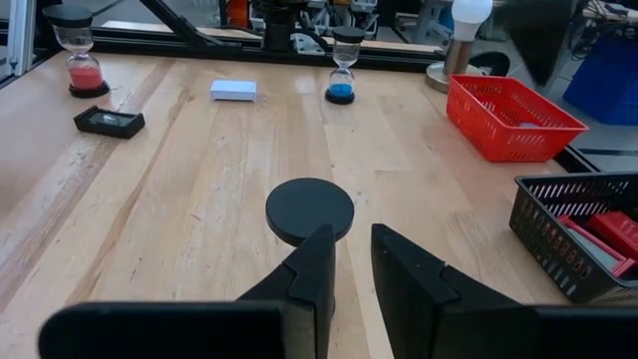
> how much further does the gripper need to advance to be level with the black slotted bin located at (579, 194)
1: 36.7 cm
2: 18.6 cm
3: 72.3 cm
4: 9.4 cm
2
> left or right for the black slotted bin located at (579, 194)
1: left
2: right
2
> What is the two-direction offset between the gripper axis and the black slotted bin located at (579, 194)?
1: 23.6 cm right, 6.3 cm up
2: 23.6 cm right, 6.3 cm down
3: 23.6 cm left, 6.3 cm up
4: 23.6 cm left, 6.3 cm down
2
